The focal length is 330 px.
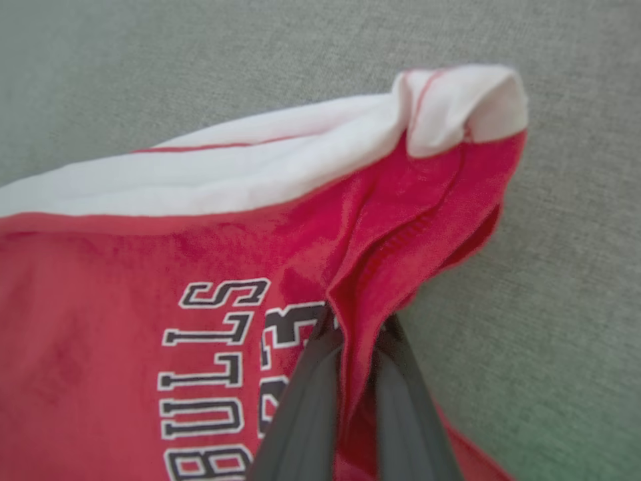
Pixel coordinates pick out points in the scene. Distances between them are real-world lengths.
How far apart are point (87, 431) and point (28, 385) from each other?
3.1 cm

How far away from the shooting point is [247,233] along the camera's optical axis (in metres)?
0.108

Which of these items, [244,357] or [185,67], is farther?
[185,67]

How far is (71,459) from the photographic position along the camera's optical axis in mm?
115

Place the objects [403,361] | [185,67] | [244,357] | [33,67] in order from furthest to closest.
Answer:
1. [33,67]
2. [185,67]
3. [244,357]
4. [403,361]

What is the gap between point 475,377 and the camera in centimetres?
8.2

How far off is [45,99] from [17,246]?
111 millimetres

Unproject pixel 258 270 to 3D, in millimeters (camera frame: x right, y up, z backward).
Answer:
(-19, -9, -105)

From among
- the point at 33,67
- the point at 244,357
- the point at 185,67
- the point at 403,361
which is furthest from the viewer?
the point at 33,67

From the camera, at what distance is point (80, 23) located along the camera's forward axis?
210mm

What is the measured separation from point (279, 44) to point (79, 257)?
4.42 inches

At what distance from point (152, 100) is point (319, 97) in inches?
3.41

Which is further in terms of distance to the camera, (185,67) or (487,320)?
(185,67)

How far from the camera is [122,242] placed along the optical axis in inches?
4.91

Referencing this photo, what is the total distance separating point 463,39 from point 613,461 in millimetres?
130

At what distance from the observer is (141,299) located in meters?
0.117

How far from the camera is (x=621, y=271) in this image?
0.242ft

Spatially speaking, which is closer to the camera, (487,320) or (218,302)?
(487,320)

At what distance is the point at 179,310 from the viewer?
0.111 m

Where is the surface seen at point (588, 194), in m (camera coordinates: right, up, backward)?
(0.072, 0.013, -0.080)

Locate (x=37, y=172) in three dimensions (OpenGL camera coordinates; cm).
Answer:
(-14.9, 3.6, -18.7)

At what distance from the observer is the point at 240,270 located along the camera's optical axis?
108mm

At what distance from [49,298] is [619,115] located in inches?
7.79
